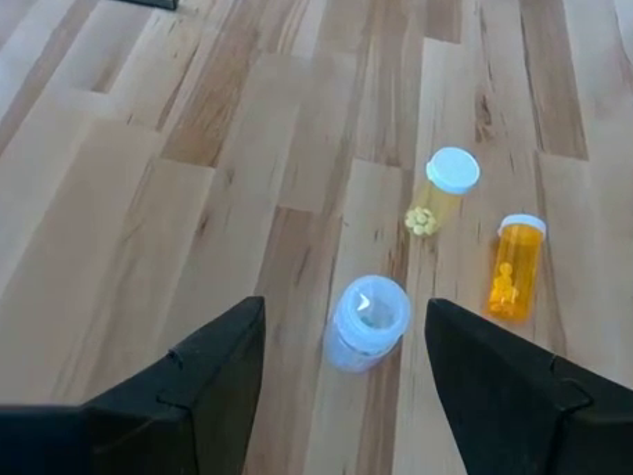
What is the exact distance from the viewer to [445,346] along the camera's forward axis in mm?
94

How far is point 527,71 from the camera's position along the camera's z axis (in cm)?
37.8

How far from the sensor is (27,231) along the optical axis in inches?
10.32

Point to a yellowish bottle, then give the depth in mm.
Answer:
(441, 190), 244 mm

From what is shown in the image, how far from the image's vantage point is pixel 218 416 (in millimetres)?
66

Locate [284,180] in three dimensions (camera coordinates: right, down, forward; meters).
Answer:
(-0.021, -0.038, 0.299)

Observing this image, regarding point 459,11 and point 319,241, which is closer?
point 319,241

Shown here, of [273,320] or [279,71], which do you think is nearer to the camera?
[273,320]

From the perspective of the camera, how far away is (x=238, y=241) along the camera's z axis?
0.275 m

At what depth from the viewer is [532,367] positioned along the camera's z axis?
0.234 feet

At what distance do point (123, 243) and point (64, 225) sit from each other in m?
0.038

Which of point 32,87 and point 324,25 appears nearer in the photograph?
point 32,87

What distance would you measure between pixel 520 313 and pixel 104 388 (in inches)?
9.17

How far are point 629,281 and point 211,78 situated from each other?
322 mm

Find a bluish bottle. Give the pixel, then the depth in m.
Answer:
(367, 321), 0.204 m

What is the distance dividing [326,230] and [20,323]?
180 mm

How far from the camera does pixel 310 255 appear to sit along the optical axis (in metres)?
0.277

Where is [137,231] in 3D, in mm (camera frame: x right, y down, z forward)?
(-108, -3, 271)

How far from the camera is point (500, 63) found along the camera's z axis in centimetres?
37.9
